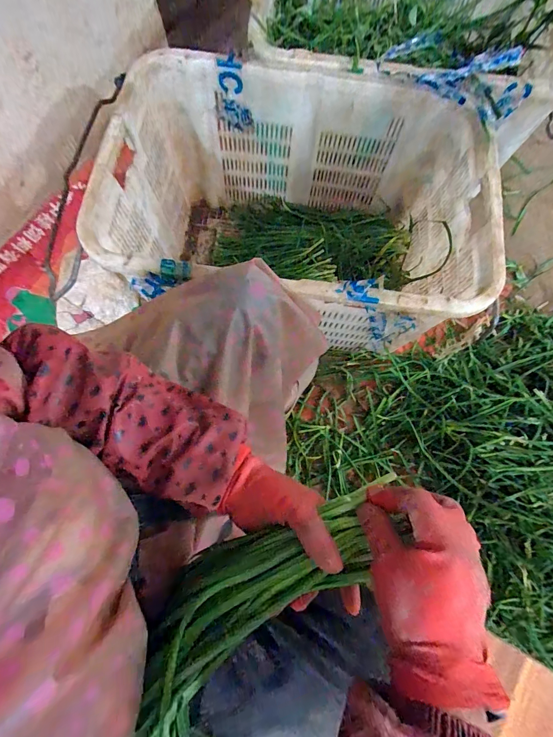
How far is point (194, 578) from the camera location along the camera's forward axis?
0.285m

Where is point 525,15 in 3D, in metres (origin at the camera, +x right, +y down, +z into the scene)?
(0.614, -0.871, 0.824)

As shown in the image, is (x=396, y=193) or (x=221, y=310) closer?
(x=221, y=310)

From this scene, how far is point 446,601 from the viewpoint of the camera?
0.685ft

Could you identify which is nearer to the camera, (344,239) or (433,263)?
(433,263)

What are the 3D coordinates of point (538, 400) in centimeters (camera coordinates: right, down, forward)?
(53.5, 6.5, 68.3)

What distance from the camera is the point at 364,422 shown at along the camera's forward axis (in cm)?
79.2

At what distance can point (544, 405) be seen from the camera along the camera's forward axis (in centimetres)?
67.5

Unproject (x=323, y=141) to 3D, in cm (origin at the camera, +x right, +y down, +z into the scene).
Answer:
(10.5, -50.5, 74.5)

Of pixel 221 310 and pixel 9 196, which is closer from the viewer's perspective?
pixel 221 310

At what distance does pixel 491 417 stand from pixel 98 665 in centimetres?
76.1

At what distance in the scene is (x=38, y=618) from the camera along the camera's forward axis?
0.633 ft

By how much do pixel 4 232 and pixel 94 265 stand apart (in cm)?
32.3

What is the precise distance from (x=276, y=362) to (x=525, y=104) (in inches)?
29.76

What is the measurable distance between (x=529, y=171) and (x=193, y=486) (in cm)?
128.7

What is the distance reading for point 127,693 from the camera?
22.6 centimetres

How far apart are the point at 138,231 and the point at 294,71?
41.6cm

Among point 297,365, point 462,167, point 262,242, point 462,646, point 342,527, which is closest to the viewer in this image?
point 462,646

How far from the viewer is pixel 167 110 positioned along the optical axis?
2.303 ft

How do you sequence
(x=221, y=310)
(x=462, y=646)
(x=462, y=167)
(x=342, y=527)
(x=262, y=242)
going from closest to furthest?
(x=462, y=646) → (x=342, y=527) → (x=221, y=310) → (x=462, y=167) → (x=262, y=242)

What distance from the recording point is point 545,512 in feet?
2.056

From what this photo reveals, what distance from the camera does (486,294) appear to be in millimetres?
510

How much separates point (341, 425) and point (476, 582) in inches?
22.40
